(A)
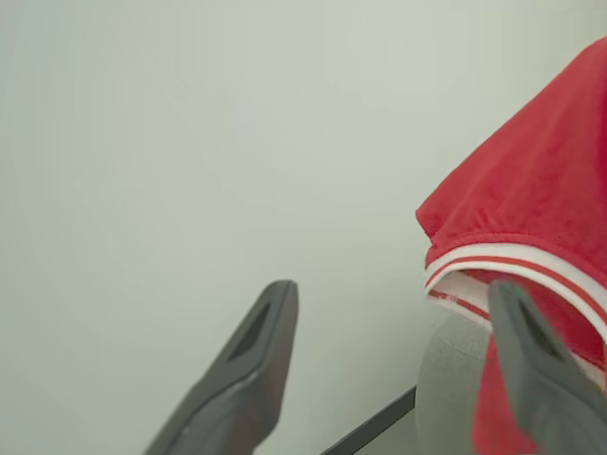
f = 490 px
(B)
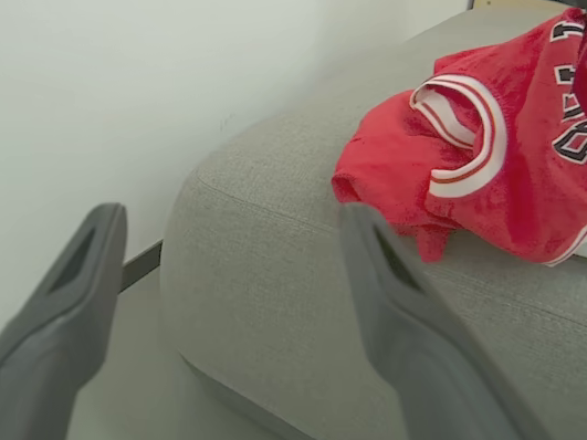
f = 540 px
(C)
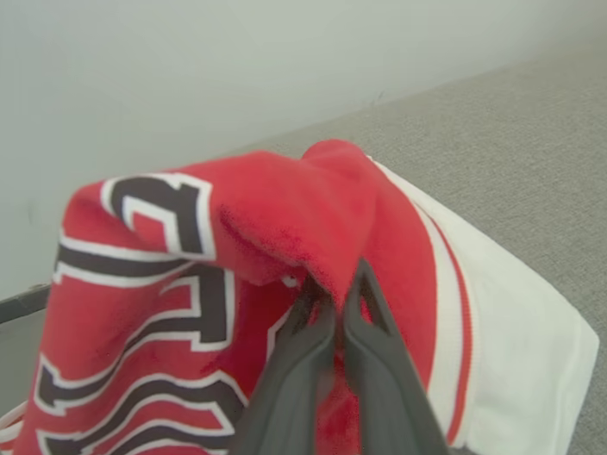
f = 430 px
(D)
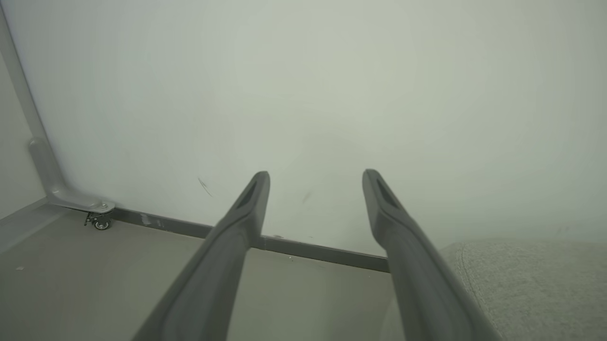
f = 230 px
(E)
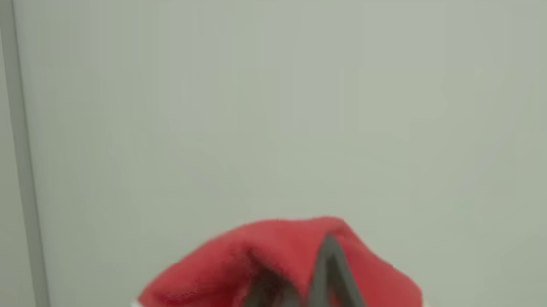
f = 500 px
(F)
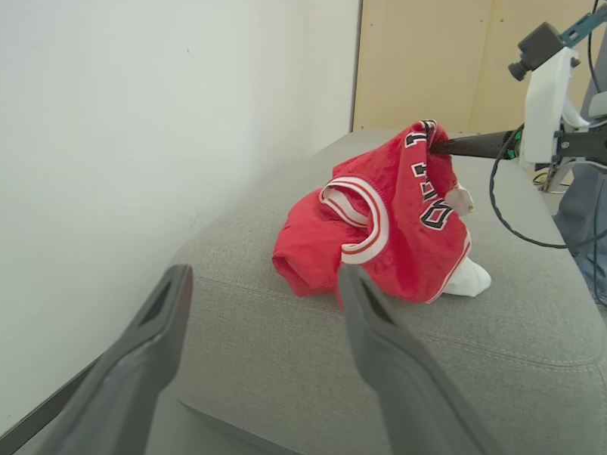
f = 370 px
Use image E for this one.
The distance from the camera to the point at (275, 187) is 0.746 m.
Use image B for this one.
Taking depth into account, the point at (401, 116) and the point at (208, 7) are 0.477 m apart.
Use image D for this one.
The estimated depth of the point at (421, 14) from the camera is 0.355 m.
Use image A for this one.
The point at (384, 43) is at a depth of 0.820 m.
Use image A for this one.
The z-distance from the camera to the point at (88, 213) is 0.636 m.
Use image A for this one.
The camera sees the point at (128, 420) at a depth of 0.676 m.
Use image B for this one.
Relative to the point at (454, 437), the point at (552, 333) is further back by 0.327 m.
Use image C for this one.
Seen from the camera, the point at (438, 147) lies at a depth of 0.353 m.
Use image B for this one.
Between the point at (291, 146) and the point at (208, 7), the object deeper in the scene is the point at (208, 7).
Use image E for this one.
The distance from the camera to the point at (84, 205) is 0.924 m.
